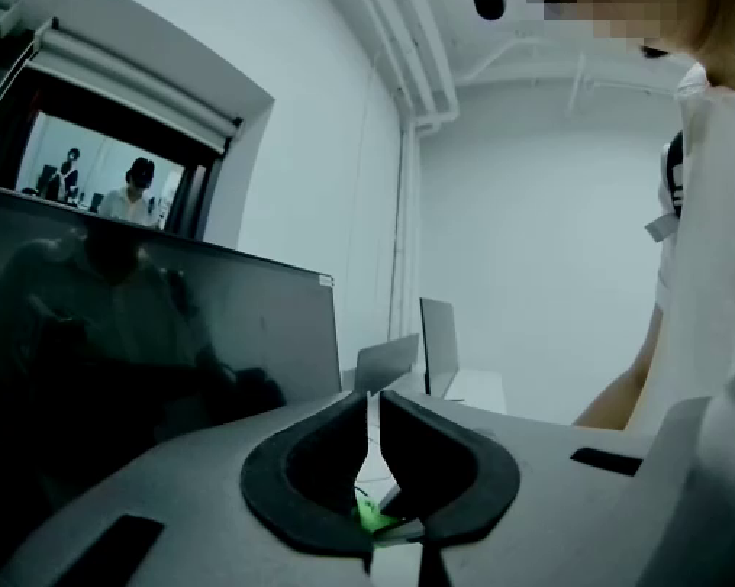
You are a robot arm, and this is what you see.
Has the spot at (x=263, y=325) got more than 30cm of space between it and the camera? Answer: No.
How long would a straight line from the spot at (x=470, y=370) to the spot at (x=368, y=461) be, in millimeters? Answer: About 1230mm apart.
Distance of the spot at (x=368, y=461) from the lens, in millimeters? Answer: I'd say 520mm.
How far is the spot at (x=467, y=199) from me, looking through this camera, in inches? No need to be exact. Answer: 62in, roughly.
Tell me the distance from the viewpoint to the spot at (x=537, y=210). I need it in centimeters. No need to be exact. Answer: Maybe 135cm.
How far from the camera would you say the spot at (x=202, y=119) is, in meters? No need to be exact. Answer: It's 0.48m away.
